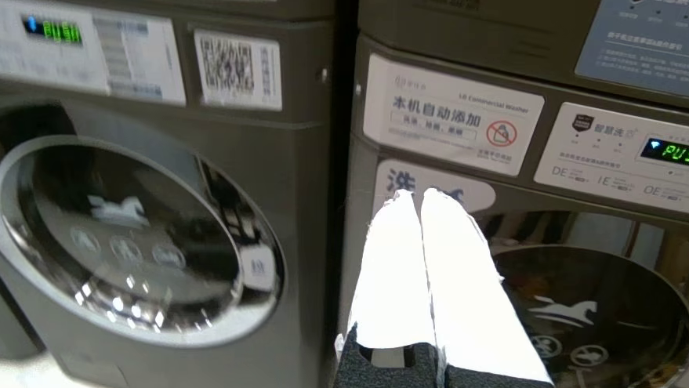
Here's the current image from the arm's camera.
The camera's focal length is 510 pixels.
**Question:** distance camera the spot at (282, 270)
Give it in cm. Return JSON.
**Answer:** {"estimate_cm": 85.7}

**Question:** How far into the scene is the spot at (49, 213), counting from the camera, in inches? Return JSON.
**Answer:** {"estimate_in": 35.0}

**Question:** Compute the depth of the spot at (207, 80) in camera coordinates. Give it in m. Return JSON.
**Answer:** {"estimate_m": 0.638}

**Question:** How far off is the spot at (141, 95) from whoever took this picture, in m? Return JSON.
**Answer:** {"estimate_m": 0.666}

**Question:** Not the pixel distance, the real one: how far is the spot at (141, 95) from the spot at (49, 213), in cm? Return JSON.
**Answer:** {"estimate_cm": 36.4}

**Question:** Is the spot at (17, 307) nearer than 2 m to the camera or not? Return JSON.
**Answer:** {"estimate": true}

